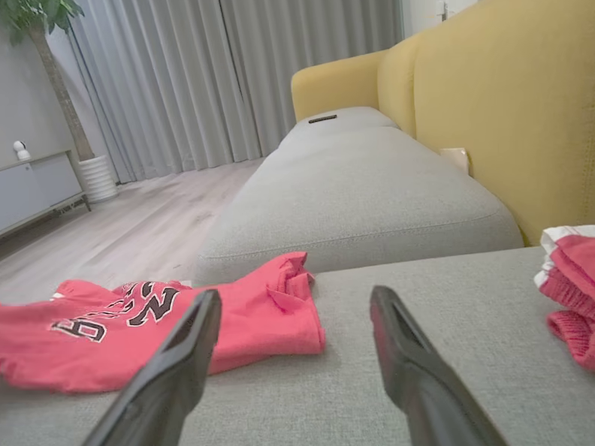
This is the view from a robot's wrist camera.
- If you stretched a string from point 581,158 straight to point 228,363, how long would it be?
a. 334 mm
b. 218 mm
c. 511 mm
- c. 511 mm
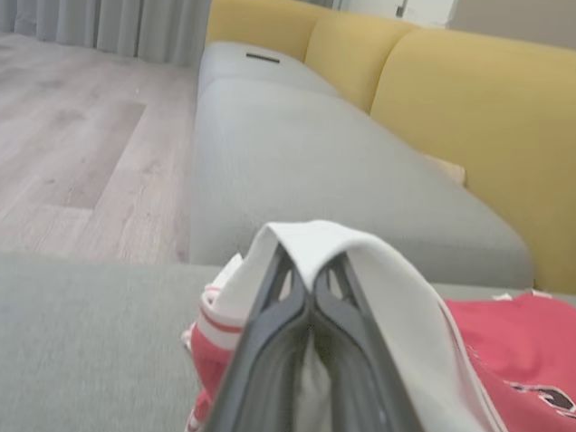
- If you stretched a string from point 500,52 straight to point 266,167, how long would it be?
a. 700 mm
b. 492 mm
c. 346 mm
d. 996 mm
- a. 700 mm
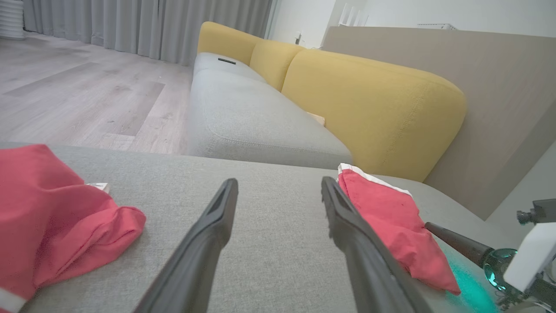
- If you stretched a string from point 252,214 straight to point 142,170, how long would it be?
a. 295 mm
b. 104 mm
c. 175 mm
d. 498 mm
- c. 175 mm
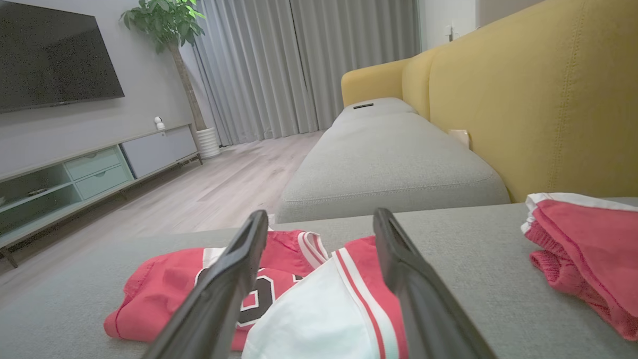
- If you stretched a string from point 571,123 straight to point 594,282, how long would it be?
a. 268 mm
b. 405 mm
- b. 405 mm
